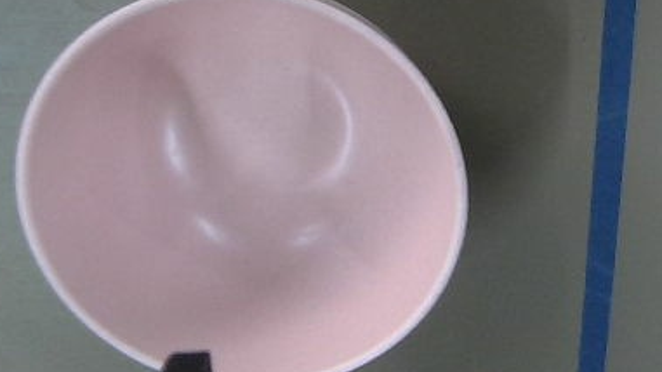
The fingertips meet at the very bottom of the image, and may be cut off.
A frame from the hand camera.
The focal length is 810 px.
Relative to my gripper, is the bowl at <242, 186> on the left or the right? Left.
Tell me whether the jaws would still fall short of the bowl at <242, 186> once pushed 20 cm along their axis. Reply YES or NO. NO.
